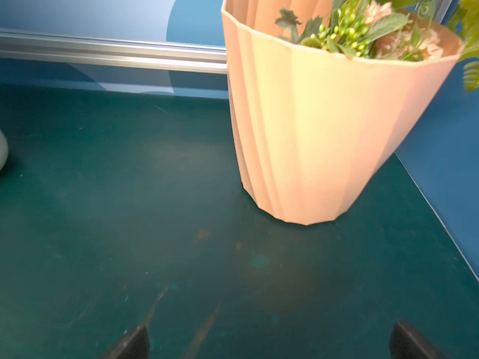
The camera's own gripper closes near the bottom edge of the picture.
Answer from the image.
what move, relative to the hand itself, reaches the peach flowerpot
Use centimetres. Use a full sentence. Go 4.7 cm to the right, 5.8 cm up and 11.5 cm forward.
